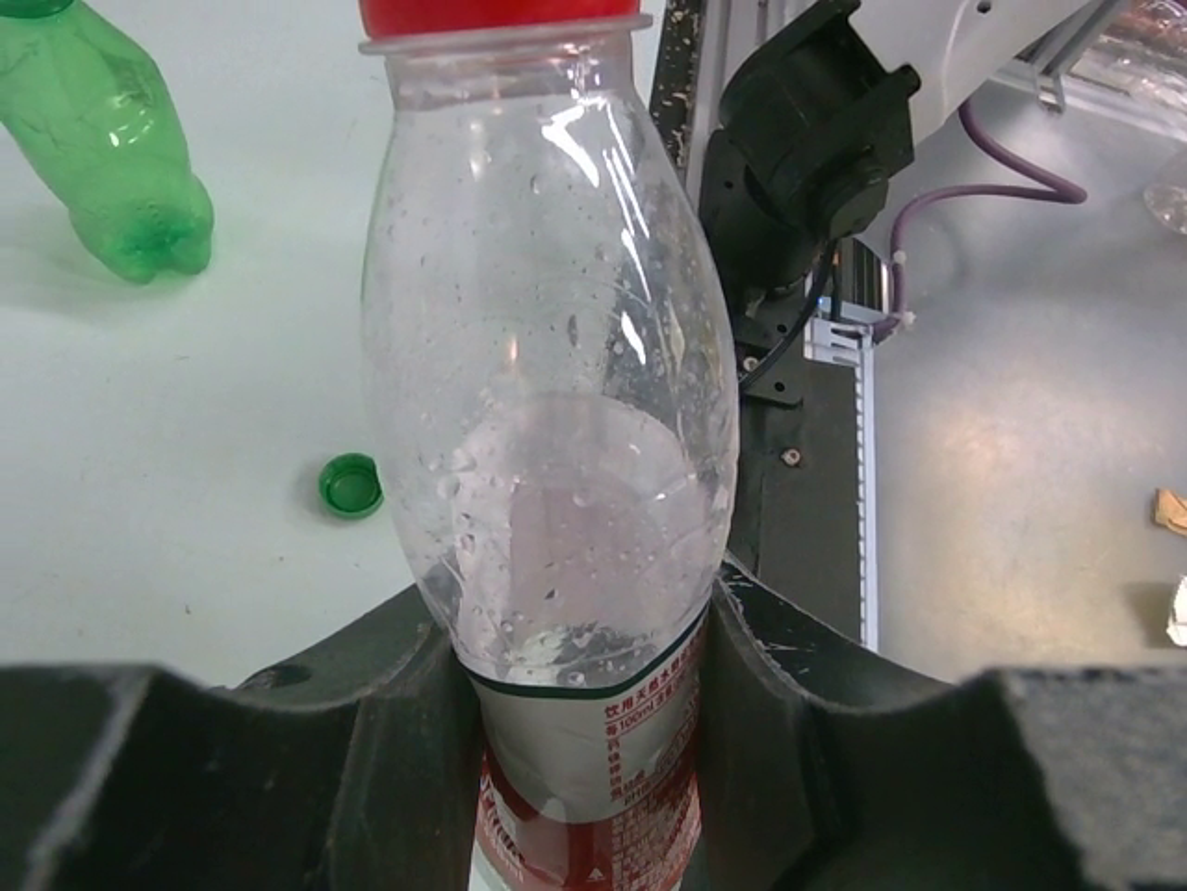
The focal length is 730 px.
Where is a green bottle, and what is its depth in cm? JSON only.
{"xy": [88, 112], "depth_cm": 27.5}
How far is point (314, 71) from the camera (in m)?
0.447
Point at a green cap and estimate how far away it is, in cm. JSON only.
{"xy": [347, 483], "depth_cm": 34.6}
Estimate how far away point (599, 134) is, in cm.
8.2
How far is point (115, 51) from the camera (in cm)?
27.3
